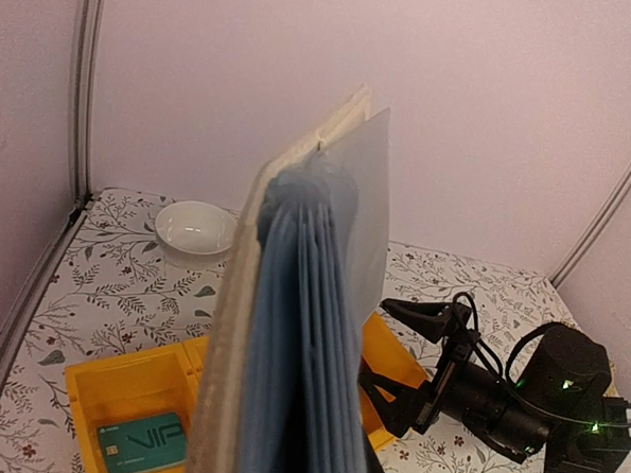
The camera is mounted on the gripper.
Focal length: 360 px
camera proximity the surface at column 414, row 177 vs the surface at column 112, row 31: The surface at column 112, row 31.
the surface at column 135, row 189 depth from viewpoint: 23.5 in.
estimated 3D distance, the surface at column 135, row 189 to the surface at column 40, row 70: 11.4 in.
the surface at column 593, row 354 camera distance: 8.6 in.
the surface at column 402, row 252 depth estimate: 28.5 in.
farther-by the surface at column 472, row 41 vs the surface at column 40, row 70: 6.3 in.
